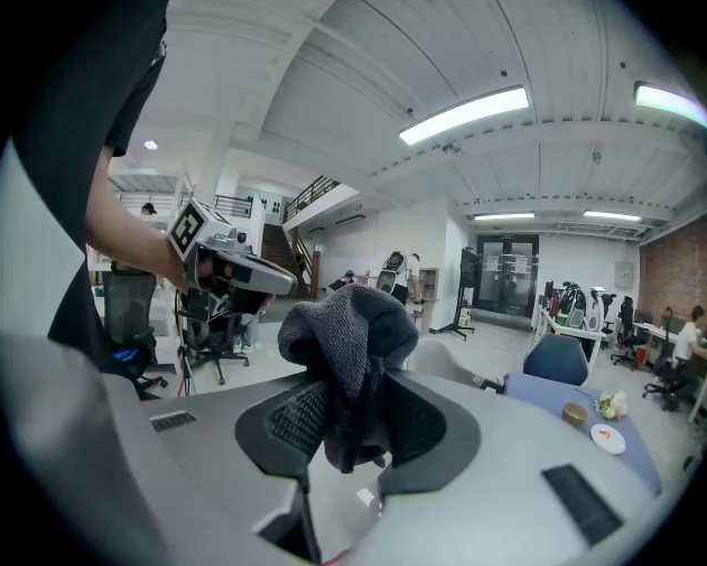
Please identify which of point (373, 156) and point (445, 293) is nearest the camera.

point (373, 156)

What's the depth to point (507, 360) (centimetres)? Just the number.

192

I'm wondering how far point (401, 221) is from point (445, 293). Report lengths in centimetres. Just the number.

200

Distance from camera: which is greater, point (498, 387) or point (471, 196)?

point (471, 196)

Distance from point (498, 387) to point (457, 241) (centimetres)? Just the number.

366

